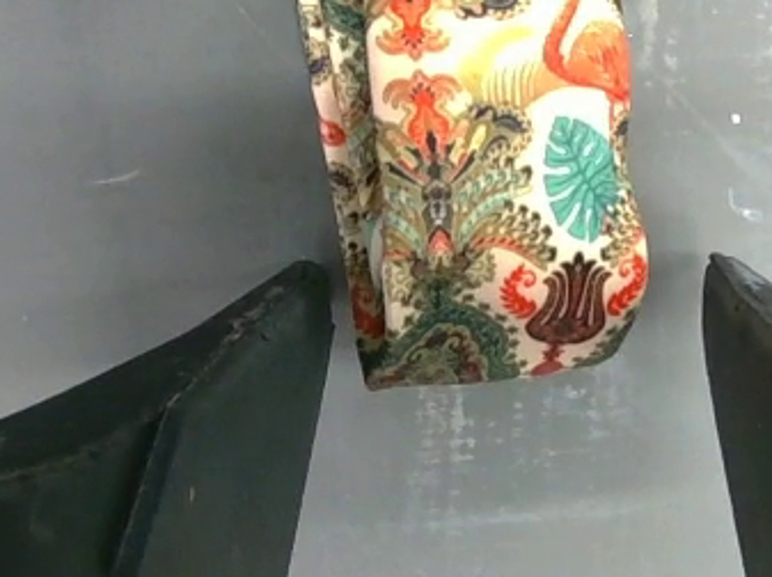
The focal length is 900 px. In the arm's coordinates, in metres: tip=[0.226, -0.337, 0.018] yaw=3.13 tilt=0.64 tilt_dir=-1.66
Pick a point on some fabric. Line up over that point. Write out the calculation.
Fabric: at (461, 5)
Going straight down, the gripper lands at: (512, 281)
Offset right in the picture ≈ -0.007 m
Offset up in the picture ≈ 0.046 m
Picture right, in the arm's axes = (cos(yaw), sin(yaw)) = (cos(3.13), sin(3.13)) = (-1.000, 0.012)
Picture up, in the arm's axes = (-sin(yaw), cos(yaw)) = (-0.012, -1.000)
Move = offset right × picture right + offset up × picture up = -0.007 × (-1.000, 0.012) + 0.046 × (-0.012, -1.000) = (0.006, -0.046) m
New position = tip + move = (0.226, -0.337) + (0.006, -0.046) = (0.232, -0.383) m
Distance to move = √(0.006² + (-0.046)²) = 0.046 m
Lined up already (within 0.02 m)? 0.046 ≥ 0.02, so no
